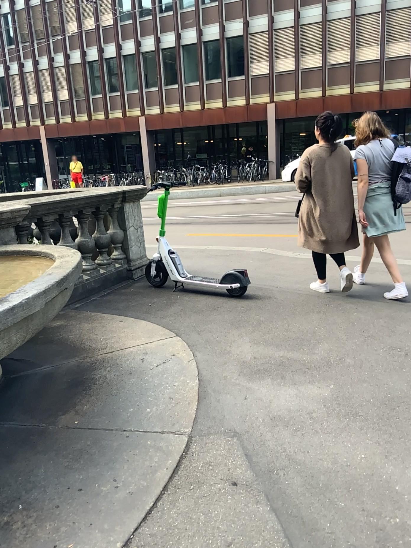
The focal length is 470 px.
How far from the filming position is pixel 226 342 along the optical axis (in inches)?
141

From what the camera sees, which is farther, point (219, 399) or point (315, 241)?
point (315, 241)

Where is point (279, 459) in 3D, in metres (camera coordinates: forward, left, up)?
(2.22, -0.34, -0.87)

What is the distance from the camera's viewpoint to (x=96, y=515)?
1.93 metres

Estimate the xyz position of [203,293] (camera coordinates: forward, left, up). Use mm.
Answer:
(4729, 16, -190)

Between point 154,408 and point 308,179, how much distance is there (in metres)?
2.57

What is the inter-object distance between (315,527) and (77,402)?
5.09 ft

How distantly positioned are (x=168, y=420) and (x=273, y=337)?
49.7 inches

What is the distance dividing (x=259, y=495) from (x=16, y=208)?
116 inches

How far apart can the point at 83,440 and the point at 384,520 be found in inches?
57.0

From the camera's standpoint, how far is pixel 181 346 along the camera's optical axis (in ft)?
11.6

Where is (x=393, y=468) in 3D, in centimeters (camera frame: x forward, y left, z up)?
(210, -83, -86)

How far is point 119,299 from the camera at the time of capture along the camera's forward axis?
15.3 ft

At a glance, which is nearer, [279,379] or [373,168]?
[279,379]

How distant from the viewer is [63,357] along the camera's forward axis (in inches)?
135

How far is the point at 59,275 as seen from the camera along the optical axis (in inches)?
104

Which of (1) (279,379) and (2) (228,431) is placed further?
(1) (279,379)

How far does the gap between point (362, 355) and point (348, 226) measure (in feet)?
5.12

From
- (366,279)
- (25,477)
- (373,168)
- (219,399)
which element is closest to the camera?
(25,477)

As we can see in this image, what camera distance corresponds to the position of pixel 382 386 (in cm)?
275

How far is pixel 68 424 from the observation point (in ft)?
8.48

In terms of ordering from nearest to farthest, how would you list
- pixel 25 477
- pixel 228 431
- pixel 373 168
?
pixel 25 477
pixel 228 431
pixel 373 168

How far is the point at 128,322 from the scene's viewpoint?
4.09m
